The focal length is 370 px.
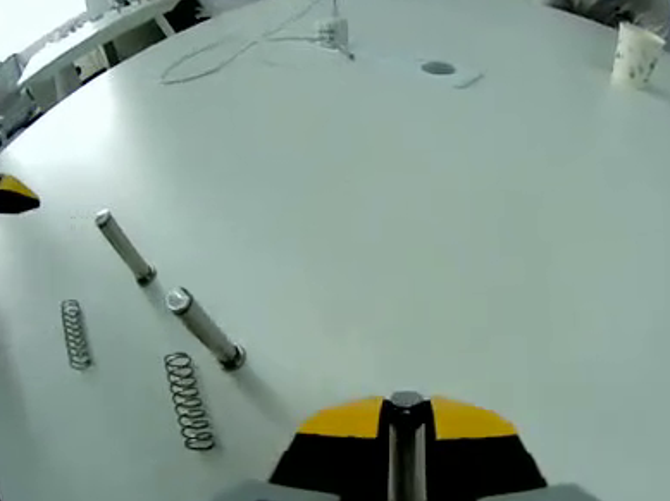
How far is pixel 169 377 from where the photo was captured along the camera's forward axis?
171 millimetres

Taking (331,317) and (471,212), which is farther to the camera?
(471,212)

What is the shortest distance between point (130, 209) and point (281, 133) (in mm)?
153

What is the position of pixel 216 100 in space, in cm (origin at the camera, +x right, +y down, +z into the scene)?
(-14.7, -17.1, 38.7)

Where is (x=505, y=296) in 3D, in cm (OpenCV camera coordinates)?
(9.2, 2.7, 18.1)

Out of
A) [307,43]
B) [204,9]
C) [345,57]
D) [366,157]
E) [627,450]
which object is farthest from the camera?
[204,9]

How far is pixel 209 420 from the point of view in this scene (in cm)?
16.3

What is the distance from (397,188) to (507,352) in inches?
5.32

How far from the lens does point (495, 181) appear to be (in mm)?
239

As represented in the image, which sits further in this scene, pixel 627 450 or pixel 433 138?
pixel 433 138

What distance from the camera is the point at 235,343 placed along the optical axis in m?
0.188

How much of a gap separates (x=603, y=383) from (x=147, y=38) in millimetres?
3319

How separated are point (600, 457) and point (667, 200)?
222 millimetres

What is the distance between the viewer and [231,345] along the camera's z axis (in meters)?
0.175

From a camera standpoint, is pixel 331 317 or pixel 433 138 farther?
pixel 433 138

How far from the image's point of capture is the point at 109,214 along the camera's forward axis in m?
0.186

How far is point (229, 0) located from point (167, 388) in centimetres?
457.1

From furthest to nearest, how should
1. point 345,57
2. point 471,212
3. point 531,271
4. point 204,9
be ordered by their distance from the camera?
point 204,9 > point 345,57 > point 471,212 > point 531,271

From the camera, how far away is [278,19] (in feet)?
1.995

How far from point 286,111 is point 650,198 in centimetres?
34.3

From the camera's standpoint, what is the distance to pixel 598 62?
0.381m

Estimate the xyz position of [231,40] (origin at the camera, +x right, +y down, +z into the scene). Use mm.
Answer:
(-203, -366, 555)

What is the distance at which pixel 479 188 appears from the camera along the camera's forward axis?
236mm
